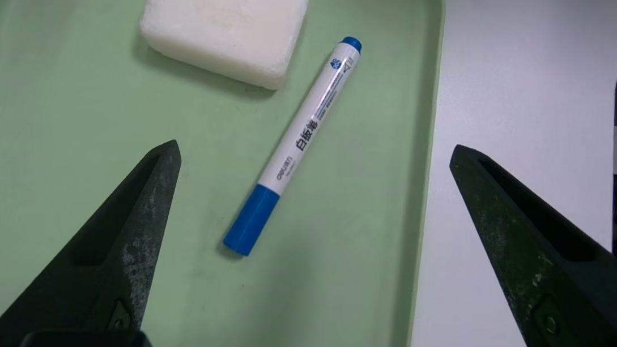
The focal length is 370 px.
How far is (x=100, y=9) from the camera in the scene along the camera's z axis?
0.689ft

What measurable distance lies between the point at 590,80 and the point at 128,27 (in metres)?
0.310

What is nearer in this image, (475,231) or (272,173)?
(272,173)

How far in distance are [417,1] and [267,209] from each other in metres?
0.173

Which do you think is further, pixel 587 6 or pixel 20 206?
pixel 587 6

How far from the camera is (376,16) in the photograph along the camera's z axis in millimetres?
240

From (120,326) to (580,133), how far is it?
0.293 metres

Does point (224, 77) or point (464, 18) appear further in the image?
point (464, 18)

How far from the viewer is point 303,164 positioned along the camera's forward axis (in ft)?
0.719

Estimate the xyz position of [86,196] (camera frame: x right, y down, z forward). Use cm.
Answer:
(-12.3, 1.3, 19.6)

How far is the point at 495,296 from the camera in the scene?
23.0cm

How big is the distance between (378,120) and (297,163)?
62mm

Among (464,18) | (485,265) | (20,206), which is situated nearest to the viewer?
(20,206)

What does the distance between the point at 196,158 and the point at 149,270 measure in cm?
12.4

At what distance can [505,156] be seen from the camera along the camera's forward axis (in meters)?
0.243

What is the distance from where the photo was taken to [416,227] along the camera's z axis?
225 millimetres

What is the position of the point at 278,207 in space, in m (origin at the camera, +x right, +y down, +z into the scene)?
(-0.018, 0.020, 0.213)

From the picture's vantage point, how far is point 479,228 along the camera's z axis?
10.8 cm

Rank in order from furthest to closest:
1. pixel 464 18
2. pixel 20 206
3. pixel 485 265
pixel 464 18
pixel 485 265
pixel 20 206

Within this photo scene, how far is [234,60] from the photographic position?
0.637 ft

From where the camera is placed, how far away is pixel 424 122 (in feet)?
0.771

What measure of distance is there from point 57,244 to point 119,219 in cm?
14.3

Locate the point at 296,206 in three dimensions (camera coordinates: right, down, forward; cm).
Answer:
(-0.8, 1.9, 21.5)
